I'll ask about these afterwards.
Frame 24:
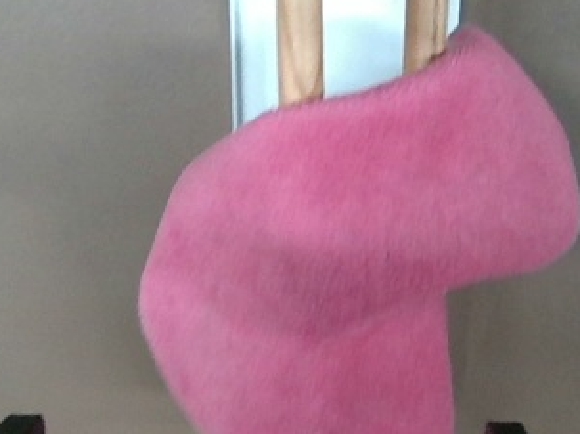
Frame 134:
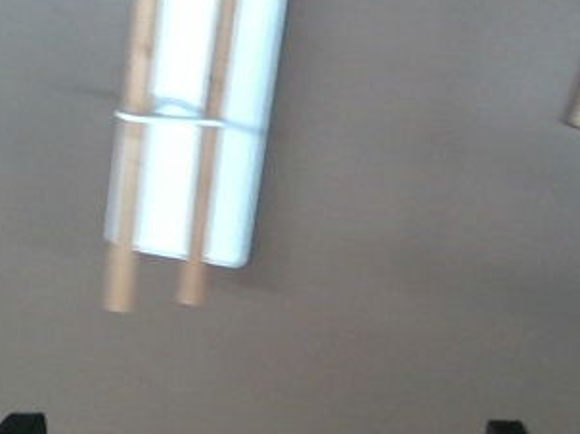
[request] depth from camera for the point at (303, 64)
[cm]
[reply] 54.9
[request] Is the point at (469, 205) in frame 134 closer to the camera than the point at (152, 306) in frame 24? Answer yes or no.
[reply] no
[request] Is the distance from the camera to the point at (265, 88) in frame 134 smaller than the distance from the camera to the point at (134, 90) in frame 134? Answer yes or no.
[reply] no
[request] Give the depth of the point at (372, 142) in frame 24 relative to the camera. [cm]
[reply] 23.6
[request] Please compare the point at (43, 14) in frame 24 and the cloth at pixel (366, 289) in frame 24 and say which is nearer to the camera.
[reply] cloth at pixel (366, 289) in frame 24
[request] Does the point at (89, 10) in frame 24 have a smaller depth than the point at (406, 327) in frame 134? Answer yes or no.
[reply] yes
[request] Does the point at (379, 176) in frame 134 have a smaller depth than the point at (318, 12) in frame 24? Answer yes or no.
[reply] no
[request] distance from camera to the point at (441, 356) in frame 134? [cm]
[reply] 59.8
